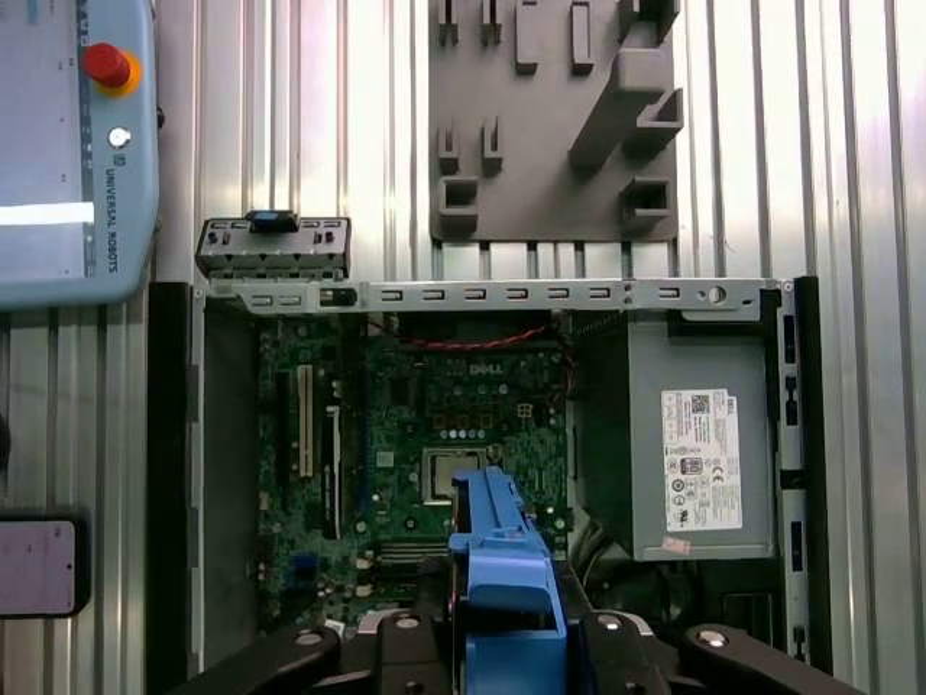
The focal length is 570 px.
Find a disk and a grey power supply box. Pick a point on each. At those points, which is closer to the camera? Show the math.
Disk: pixel (505, 556), depth ≈ 13.2 cm
Grey power supply box: pixel (680, 451), depth ≈ 31.6 cm
Depths: 13.2 < 31.6
Closer to the camera: disk
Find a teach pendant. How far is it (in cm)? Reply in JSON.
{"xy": [73, 145], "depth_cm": 43.7}
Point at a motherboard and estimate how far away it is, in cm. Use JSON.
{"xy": [436, 451], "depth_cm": 44.7}
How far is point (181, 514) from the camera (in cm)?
29.6
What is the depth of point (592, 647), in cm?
10.3
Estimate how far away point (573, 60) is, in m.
0.470
